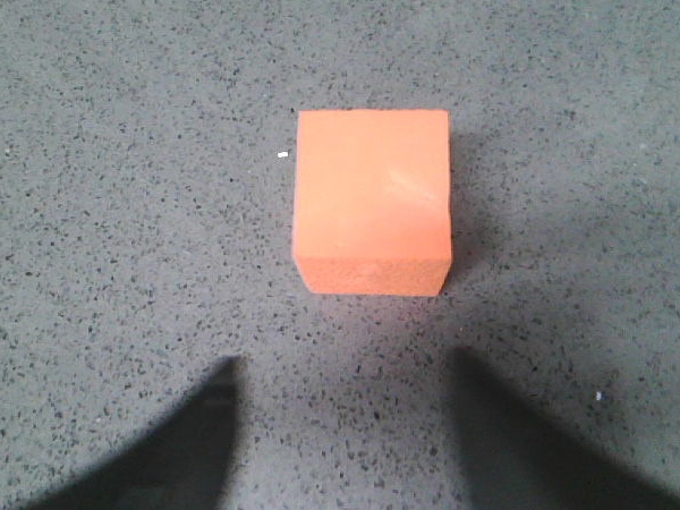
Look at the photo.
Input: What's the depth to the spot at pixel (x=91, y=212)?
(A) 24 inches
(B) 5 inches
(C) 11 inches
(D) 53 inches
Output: (C) 11 inches
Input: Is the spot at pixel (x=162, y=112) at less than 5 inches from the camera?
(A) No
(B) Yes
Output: (A) No
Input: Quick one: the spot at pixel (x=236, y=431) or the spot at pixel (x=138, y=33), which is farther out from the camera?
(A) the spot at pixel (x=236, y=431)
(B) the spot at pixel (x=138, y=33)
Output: (B) the spot at pixel (x=138, y=33)
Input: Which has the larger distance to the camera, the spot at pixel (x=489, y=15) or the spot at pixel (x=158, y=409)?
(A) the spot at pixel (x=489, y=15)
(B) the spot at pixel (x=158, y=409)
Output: (A) the spot at pixel (x=489, y=15)
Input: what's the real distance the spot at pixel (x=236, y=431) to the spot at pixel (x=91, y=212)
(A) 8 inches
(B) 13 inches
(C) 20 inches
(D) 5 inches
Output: (A) 8 inches
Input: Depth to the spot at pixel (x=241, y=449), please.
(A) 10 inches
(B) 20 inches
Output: (A) 10 inches
